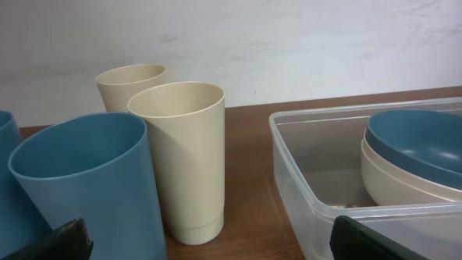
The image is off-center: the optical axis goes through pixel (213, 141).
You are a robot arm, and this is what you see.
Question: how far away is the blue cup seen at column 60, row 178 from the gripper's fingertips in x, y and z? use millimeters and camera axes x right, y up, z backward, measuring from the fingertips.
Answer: (-93, 11, -60)

